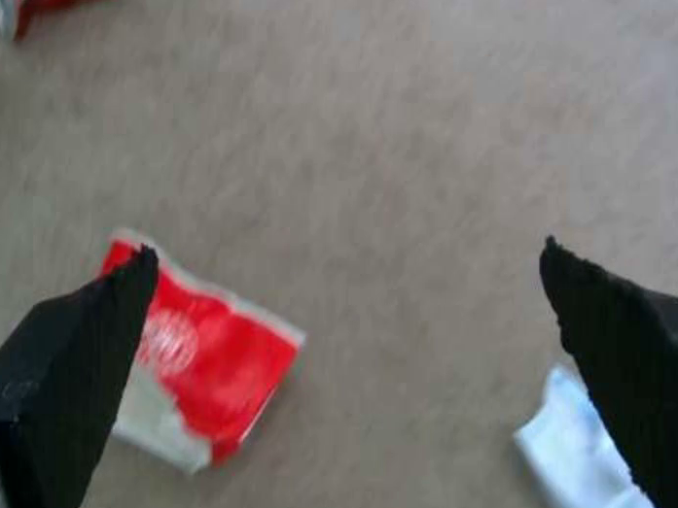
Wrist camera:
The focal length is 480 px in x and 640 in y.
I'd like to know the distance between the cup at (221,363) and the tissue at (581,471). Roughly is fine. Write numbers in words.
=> Two hundred fifty-six millimetres
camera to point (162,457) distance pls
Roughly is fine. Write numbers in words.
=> Two hundred ninety-eight millimetres
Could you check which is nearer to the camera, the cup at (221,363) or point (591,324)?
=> Point (591,324)
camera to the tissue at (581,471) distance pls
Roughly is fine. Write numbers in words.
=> Three hundred thirty-six millimetres
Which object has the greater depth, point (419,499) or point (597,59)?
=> Point (597,59)
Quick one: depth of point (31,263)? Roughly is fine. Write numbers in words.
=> Three hundred thirty-three millimetres
